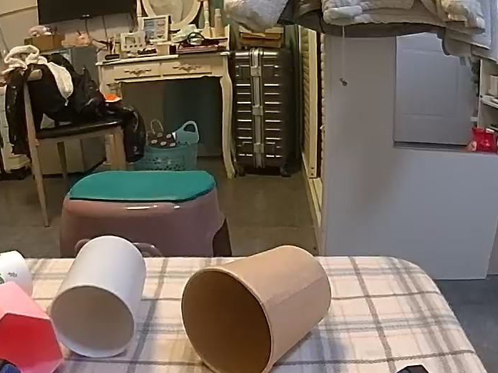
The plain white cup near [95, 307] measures 2.5 inches across.
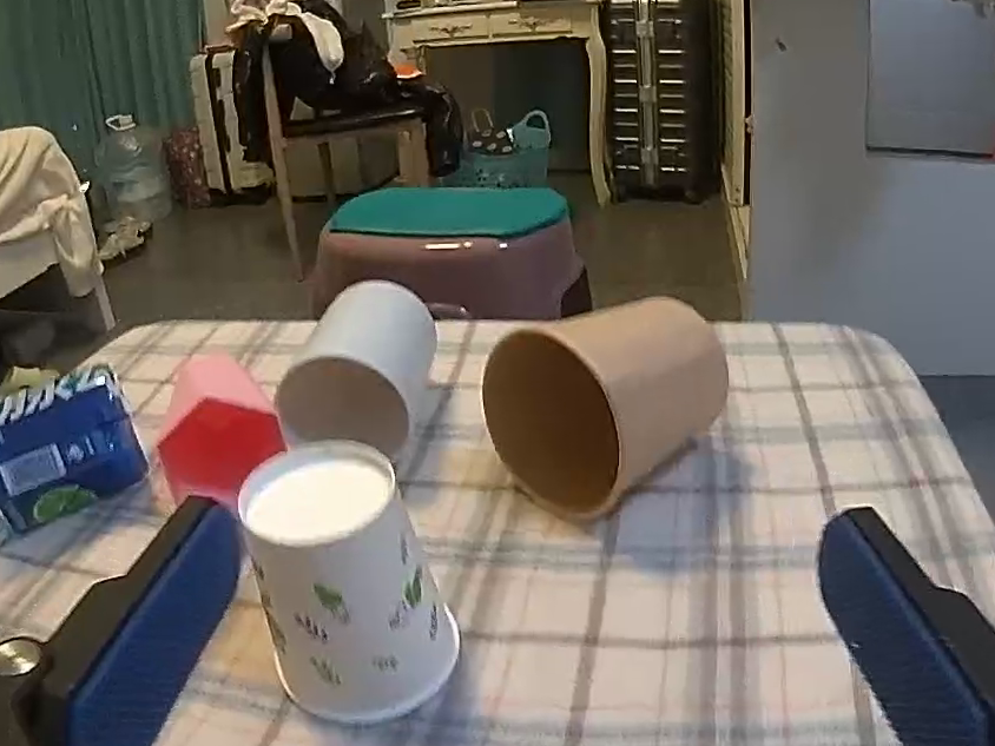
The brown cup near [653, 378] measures 3.1 inches across.
